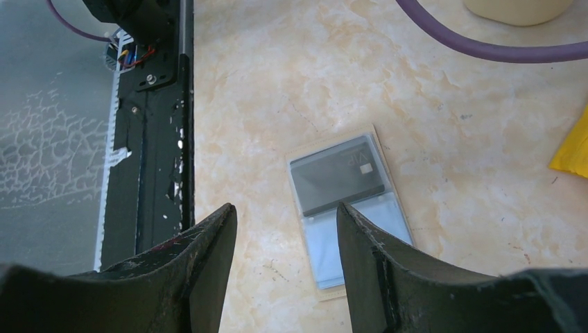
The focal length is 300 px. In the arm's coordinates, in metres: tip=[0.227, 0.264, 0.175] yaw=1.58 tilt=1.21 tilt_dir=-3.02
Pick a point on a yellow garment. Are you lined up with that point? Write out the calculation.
Yellow garment: at (570, 159)
Where the gripper would land if lowered vertically: (334, 240)
Offset right in the picture ≈ 0.198 m
Offset up in the picture ≈ 0.056 m
Picture right, in the arm's axes = (cos(yaw), sin(yaw)) = (cos(1.58), sin(1.58)) = (-0.009, 1.000)
Picture up, in the arm's axes = (-sin(yaw), cos(yaw)) = (-1.000, -0.009)
Move = offset right × picture right + offset up × picture up = 0.198 × (-0.009, 1.000) + 0.056 × (-1.000, -0.009) = (-0.058, 0.197) m
New position = tip + move = (0.227, 0.264) + (-0.058, 0.197) = (0.169, 0.461) m
Distance to move = √((-0.058)² + 0.197²) = 0.205 m
Lined up (within 0.02 m)? 0.205 ≥ 0.02, so no
